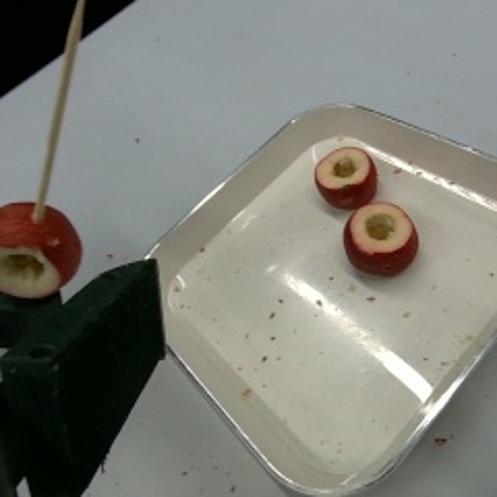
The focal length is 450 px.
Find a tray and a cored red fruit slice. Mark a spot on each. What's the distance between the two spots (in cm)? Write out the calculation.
Tray: pixel (328, 353), depth: about 18.1 cm
Cored red fruit slice: pixel (25, 251), depth: about 14.1 cm
Gap across the image: about 10.5 cm
Depth gap = 18.1 - 14.1 = 4.0 cm
Total distance = sqrt(gap across the image^2 + depth gap^2) = sqrt(10.5^2 + 4.0^2) = 11.2 cm
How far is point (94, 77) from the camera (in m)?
0.397
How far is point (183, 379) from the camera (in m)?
0.198
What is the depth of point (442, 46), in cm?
27.4
